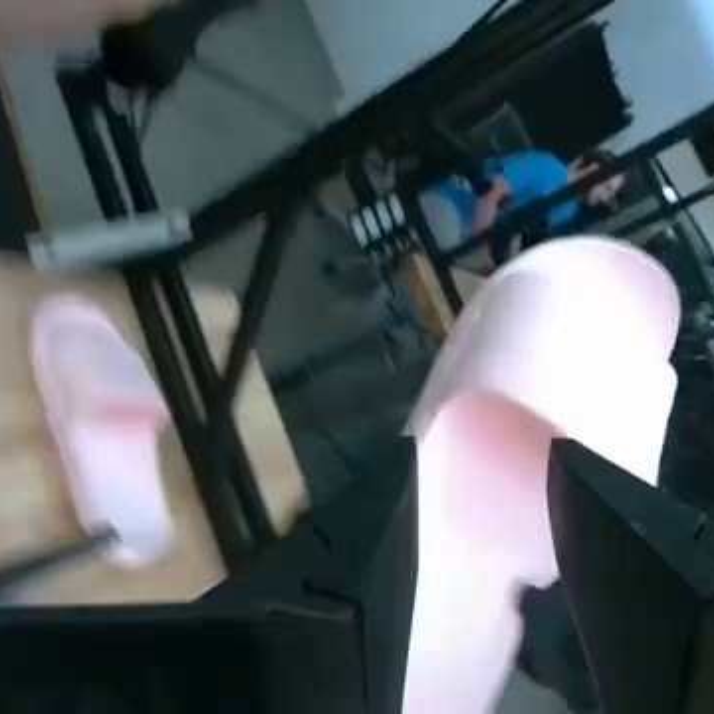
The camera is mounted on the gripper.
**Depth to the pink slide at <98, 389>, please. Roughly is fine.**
56 cm

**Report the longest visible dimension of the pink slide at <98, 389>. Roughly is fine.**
27 cm

